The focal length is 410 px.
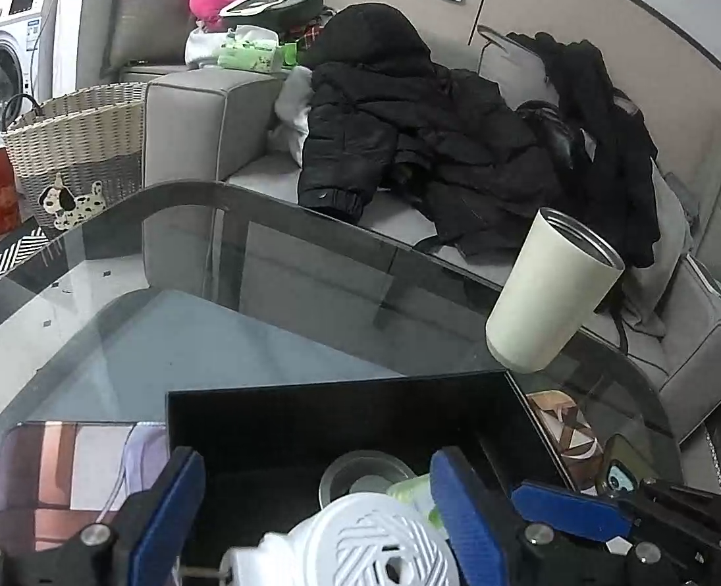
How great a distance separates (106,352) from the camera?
0.230 metres

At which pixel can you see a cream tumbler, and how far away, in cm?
[552,292], 28.2 cm

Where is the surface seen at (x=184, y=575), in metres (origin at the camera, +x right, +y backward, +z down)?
(-0.051, -0.090, 0.083)

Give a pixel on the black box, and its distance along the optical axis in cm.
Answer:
(355, 417), 18.2 cm

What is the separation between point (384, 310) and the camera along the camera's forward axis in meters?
0.355

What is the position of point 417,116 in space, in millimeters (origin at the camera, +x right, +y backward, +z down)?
(124, -791, -372)

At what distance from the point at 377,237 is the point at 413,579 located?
1.266 ft

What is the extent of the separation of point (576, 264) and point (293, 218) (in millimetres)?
313

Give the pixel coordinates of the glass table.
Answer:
(124,331)

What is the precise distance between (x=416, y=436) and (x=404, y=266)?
24.2 cm

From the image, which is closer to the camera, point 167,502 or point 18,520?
point 167,502

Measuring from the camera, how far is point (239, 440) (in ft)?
0.534

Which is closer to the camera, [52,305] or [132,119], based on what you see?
[52,305]

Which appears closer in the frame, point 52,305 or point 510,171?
point 52,305

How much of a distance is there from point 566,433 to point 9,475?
39.0cm

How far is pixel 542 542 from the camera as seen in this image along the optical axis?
0.223 feet

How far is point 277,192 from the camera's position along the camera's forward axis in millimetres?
688

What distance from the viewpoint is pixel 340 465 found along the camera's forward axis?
0.631ft

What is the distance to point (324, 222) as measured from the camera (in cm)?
46.0

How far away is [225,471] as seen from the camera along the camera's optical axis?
17.3 centimetres
